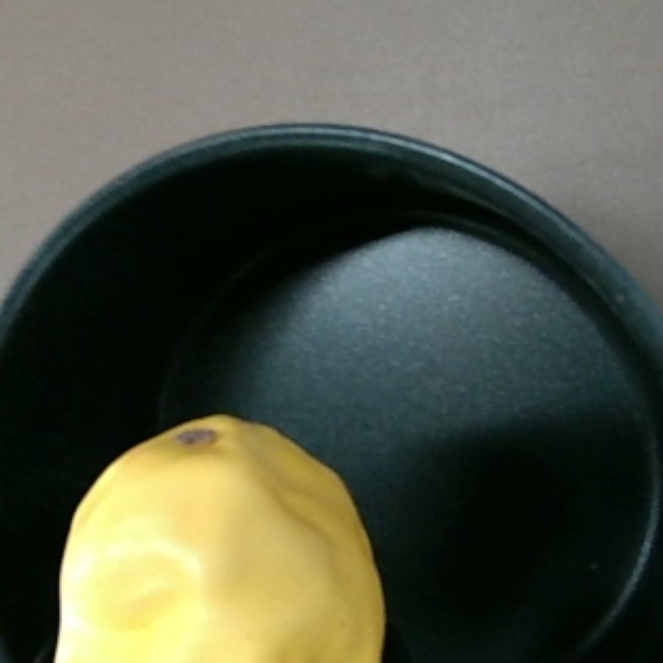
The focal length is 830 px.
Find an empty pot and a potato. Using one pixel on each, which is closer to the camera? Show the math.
Empty pot: pixel (455, 423), depth ≈ 20.4 cm
Potato: pixel (217, 636), depth ≈ 11.1 cm
Comparison: 11.1 < 20.4
Answer: potato
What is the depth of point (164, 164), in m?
0.165
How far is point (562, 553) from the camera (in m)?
0.198
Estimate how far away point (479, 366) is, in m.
0.200
